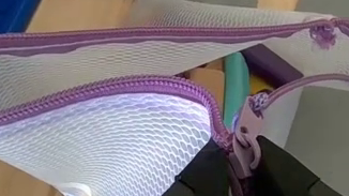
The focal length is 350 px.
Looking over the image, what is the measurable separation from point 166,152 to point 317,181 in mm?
70

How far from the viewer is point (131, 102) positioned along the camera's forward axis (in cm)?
12.8

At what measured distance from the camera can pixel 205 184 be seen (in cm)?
7.2

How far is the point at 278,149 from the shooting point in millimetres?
92

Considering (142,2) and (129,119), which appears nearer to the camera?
(129,119)

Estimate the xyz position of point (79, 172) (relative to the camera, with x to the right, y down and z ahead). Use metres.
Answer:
(-0.042, 0.033, 0.157)

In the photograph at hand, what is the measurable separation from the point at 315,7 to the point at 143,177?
0.286 meters

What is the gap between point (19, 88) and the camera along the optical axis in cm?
15.8

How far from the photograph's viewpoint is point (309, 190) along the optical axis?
2.69 inches

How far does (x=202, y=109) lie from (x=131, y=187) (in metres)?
0.054

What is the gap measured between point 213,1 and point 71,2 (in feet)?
0.475

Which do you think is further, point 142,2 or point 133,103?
point 142,2

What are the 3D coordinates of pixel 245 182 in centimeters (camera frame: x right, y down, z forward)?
(1.8, 2.2, 8.9)

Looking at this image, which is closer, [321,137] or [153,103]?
[153,103]

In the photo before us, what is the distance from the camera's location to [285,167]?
0.262 ft

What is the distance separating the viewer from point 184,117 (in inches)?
4.89

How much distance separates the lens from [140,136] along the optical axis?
0.136 m
